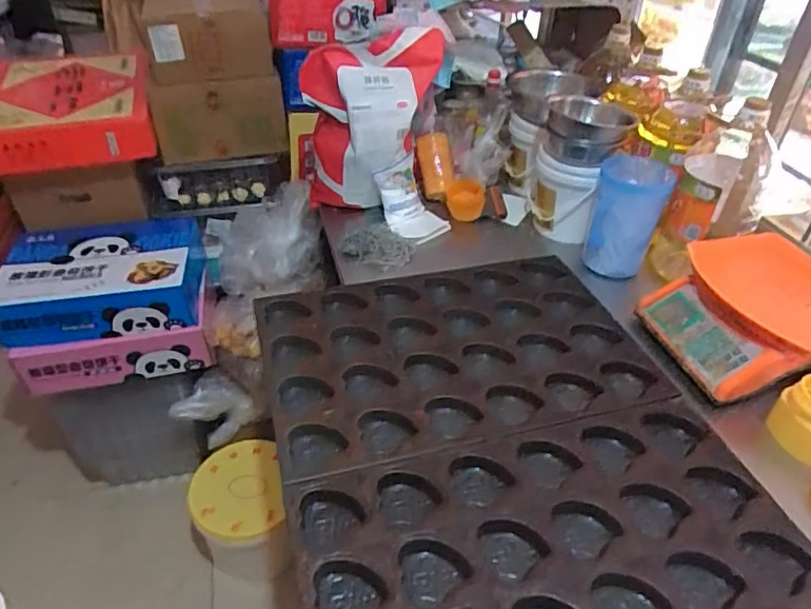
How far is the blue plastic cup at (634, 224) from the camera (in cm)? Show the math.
Endpoints: (644, 157), (604, 277)
Physical size ≈ 24.6 cm
Size in the image = √((644 - 604)² + (277 - 157)²) = 126 px
Focal length ≈ 590 px
Distance from the camera = focal length × physical size / size in the image = 590 × 24.6 / 126 = 115.2 cm
